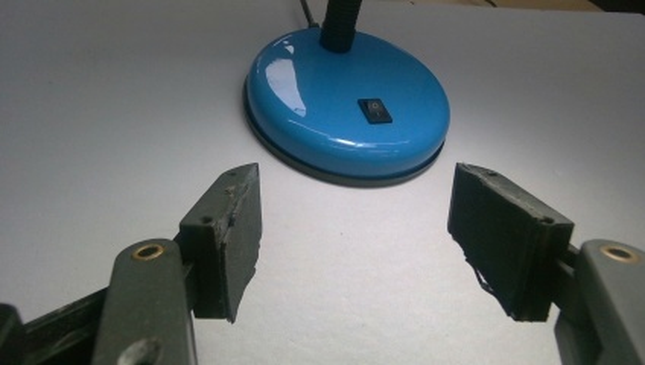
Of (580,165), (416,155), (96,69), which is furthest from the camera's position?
(580,165)

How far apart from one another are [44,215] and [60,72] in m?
0.112

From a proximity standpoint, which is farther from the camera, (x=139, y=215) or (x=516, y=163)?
(x=516, y=163)

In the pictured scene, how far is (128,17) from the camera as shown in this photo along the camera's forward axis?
0.262 m

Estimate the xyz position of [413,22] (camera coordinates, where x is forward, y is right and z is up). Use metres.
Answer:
(0.341, 0.094, 0.167)

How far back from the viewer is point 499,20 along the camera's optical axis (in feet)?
1.249

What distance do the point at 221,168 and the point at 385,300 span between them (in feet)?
0.365

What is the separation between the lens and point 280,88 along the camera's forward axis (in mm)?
200

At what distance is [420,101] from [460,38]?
0.171 m

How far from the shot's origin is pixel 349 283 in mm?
156

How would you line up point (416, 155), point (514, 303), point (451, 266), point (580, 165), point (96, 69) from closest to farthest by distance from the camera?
point (514, 303)
point (451, 266)
point (416, 155)
point (96, 69)
point (580, 165)

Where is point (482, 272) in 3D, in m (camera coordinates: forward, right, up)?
(0.083, 0.041, -0.023)

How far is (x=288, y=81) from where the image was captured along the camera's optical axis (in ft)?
0.673

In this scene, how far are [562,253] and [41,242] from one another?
188 mm

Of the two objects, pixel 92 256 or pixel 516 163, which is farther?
pixel 516 163

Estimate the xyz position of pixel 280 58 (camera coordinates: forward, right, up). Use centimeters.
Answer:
(21.8, -2.8, 8.2)

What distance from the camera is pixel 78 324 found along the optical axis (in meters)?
0.057

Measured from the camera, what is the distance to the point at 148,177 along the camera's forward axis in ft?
0.567

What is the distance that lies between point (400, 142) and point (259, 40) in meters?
0.159

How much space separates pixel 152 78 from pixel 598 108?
1.239 feet

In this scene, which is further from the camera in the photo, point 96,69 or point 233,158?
point 96,69

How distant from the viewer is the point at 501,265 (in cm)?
7.7

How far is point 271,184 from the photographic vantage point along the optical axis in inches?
7.25

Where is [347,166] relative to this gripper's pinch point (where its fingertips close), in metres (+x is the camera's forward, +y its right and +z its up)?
(0.074, 0.004, 0.011)

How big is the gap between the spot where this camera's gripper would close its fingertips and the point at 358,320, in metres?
0.069

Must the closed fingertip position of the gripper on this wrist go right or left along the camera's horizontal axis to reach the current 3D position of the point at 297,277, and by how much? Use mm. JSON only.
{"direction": "left", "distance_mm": 22}

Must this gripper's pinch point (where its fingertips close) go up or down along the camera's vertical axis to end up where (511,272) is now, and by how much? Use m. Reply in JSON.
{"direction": "down", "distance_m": 0.018}
